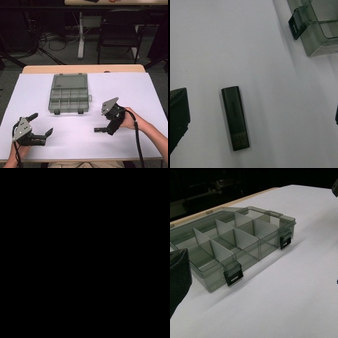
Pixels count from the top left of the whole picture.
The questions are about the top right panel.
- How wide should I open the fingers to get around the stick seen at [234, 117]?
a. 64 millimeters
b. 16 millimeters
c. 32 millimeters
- b
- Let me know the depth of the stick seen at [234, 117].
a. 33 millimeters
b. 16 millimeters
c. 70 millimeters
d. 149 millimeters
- d
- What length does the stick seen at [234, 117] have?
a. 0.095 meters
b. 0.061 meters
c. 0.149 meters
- b
